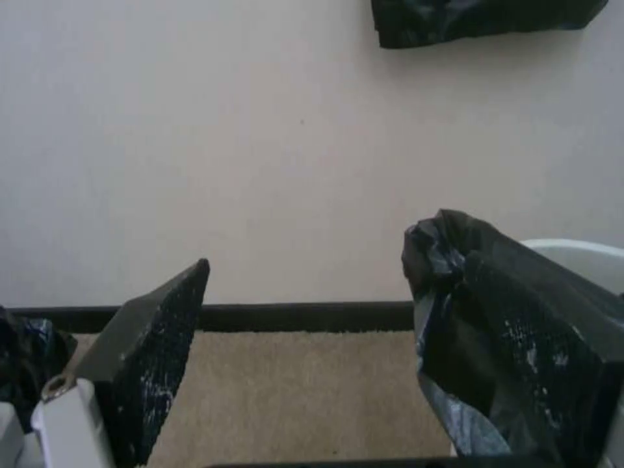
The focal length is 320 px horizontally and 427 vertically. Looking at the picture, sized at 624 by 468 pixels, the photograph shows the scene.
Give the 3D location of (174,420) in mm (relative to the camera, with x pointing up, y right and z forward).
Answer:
(-235, -233, 542)

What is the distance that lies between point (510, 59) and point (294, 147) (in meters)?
0.322

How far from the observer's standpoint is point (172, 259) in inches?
23.58

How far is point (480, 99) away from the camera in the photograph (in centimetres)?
46.5

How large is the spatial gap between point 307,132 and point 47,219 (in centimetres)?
48.6

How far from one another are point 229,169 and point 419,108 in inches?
11.98

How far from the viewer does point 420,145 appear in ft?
1.630

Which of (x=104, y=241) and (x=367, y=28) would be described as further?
(x=104, y=241)

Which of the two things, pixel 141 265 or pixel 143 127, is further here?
pixel 141 265

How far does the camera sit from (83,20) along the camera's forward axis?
1.393 feet

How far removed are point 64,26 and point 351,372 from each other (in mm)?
600

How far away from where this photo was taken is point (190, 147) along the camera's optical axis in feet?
1.641

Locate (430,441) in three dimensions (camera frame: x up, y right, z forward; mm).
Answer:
(-240, 189, 495)

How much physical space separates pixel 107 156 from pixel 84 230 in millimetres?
139

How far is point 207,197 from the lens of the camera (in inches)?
21.25

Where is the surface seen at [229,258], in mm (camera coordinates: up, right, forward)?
(-28, -151, 594)

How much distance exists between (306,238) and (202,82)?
0.254m

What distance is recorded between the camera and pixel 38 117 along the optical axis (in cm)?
48.5

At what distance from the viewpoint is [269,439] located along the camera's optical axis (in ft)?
1.658

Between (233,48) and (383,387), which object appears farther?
(383,387)

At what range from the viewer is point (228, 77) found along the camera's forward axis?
1.484 feet
